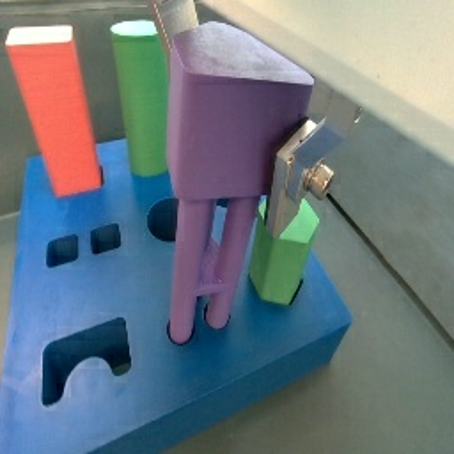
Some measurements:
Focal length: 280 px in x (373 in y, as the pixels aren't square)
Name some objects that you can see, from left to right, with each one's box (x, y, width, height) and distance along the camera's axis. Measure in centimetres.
- blue board with holes: [0, 140, 351, 314]; 17.4 cm
- red rectangular block: [5, 25, 96, 172]; 19.6 cm
- green cylinder: [110, 20, 58, 157]; 22.0 cm
- green hexagonal block: [250, 200, 69, 105]; 19.0 cm

